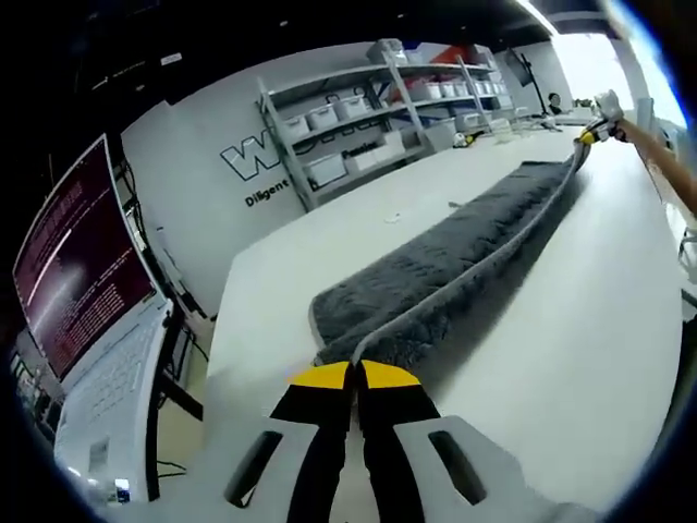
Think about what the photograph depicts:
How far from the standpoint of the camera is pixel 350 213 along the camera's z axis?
73.2 centimetres

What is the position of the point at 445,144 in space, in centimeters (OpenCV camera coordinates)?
(108.6, -137.0, 230.1)

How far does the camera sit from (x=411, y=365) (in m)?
0.17

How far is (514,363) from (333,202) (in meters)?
0.98

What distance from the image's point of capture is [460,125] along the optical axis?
2615mm

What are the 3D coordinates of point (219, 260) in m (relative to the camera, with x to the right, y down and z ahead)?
(-1.498, -0.005, 2.280)

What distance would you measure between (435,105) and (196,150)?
351.1 centimetres

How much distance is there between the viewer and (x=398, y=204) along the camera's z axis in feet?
2.02

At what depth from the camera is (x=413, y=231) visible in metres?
0.42

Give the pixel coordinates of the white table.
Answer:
(588, 327)

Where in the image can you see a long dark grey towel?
[457,256]

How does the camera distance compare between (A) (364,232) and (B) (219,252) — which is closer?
(A) (364,232)

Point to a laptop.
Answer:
(109, 381)

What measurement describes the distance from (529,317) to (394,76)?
284.5 centimetres

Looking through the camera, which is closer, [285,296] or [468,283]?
[468,283]

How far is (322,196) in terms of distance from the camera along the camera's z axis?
8.604ft

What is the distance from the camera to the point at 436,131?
225.3 cm

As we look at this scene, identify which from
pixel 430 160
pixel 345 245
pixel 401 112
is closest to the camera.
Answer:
pixel 345 245

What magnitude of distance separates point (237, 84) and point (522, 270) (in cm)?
310.5

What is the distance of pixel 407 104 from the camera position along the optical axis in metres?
2.12
